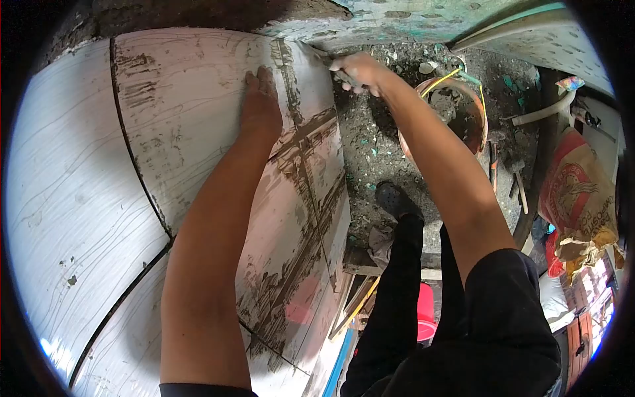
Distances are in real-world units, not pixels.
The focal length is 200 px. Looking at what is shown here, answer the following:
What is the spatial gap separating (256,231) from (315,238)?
0.263 meters

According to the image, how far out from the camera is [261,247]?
1.146ft

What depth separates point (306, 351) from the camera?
533mm

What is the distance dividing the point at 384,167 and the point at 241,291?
693 mm

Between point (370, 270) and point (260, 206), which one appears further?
point (370, 270)

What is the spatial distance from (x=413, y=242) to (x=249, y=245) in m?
0.572

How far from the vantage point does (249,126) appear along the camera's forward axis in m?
0.248

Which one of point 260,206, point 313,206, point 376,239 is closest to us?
point 260,206

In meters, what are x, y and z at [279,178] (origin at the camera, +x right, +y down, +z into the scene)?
(-0.079, -0.045, 0.399)

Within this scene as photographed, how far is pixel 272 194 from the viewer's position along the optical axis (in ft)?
1.249

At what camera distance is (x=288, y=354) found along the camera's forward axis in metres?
0.425

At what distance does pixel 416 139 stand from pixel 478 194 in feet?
0.357

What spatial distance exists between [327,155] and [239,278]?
1.559 ft

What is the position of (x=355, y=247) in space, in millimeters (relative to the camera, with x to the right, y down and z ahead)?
(194, 250, 1063)

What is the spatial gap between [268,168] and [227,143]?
0.372ft

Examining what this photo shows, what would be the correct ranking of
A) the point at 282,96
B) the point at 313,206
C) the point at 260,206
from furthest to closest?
the point at 313,206 → the point at 282,96 → the point at 260,206

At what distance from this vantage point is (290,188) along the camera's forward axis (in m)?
0.442

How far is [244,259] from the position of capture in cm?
30.7

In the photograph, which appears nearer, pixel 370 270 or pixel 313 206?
pixel 313 206

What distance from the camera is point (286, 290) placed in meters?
0.431

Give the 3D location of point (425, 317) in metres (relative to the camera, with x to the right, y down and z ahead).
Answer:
(0.621, 0.677, 0.921)

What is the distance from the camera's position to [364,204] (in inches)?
36.35
